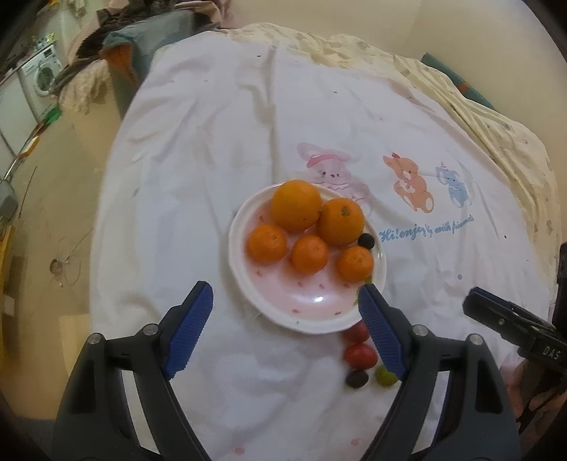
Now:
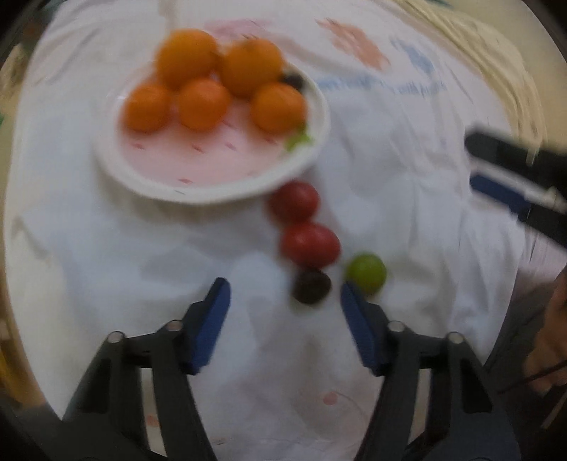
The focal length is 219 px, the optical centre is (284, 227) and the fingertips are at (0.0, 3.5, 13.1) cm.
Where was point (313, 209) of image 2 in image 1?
[366, 336]
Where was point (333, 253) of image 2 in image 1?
[373, 362]
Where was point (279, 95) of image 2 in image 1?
[359, 258]
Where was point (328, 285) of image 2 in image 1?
[367, 379]
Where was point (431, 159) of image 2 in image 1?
[447, 291]
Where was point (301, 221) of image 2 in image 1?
[358, 342]
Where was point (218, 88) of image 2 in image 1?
[322, 247]
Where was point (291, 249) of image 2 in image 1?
[349, 357]
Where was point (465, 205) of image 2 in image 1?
[466, 322]
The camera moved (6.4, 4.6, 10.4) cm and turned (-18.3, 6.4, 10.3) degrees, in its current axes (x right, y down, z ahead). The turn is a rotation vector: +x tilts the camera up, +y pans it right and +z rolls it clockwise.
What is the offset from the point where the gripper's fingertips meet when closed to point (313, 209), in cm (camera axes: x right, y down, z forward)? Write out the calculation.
Same point in image 1: (366, 336)
Lens distortion: too large to triangulate
Depth by eye ~ 15.0 cm
Right of the camera = (x - centre x) * depth / focal length = (313 - 284) * 15.0 / 219 = 2.0 cm
Down from the camera = (y - centre y) * depth / focal length = (209 - 227) * 15.0 / 219 = -1.2 cm
From the fingertips = (right, down, depth) - fingertips = (2.0, -1.2, 15.0) - (0.0, 3.5, 13.1) = (2.0, -4.7, 1.9) cm
Between the fingers? no
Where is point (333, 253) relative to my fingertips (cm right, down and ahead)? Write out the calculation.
Same point in image 1: (373, 362)
Lens distortion: too large to triangulate
Depth by eye ~ 14.5 cm
Right of the camera = (x - centre x) * depth / focal length = (333 - 284) * 14.5 / 219 = 3.2 cm
Down from the camera = (y - centre y) * depth / focal length = (253 - 227) * 14.5 / 219 = 1.7 cm
From the fingertips = (right, down, depth) - fingertips = (3.2, 1.7, 14.5) - (0.0, 3.5, 13.1) = (3.2, -1.8, 1.4) cm
Between the fingers? no
